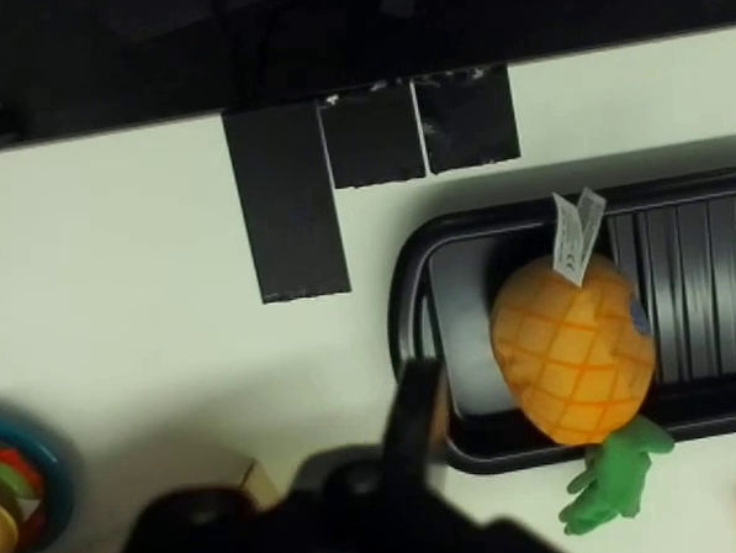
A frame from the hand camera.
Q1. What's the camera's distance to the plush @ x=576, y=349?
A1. The plush @ x=576, y=349 sits 431 millimeters from the camera.

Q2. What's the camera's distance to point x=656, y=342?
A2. Point x=656, y=342 sits 508 millimeters from the camera.

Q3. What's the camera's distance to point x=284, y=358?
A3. Point x=284, y=358 sits 536 millimeters from the camera.

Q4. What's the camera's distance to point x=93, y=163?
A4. Point x=93, y=163 sits 510 millimeters from the camera.

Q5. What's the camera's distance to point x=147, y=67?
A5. Point x=147, y=67 sits 1318 millimeters from the camera.

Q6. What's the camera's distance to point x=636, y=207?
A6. Point x=636, y=207 sits 465 millimeters from the camera.

